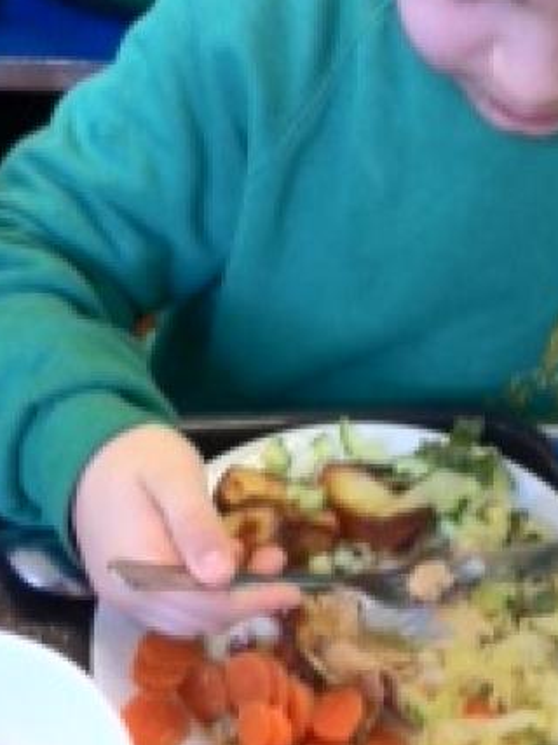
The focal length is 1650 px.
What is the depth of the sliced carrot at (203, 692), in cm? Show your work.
Endpoints: (205, 659), (205, 725)
True size ≈ 2.9 cm
Size in pixels = 725 - 659 = 66 px
Depth = focal length × true size / size in pixels = 1650 × 2.9 / 66 = 72.5 cm
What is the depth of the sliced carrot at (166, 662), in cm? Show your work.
Endpoints: (132, 661), (200, 661)
True size ≈ 3.0 cm
Size in pixels = 200 - 132 = 68 px
Depth = focal length × true size / size in pixels = 1650 × 3.0 / 68 = 72.8 cm
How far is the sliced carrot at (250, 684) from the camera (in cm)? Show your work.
Endpoints: (240, 652), (240, 708)
True size ≈ 2.5 cm
Size in pixels = 708 - 652 = 56 px
Depth = focal length × true size / size in pixels = 1650 × 2.5 / 56 = 73.7 cm
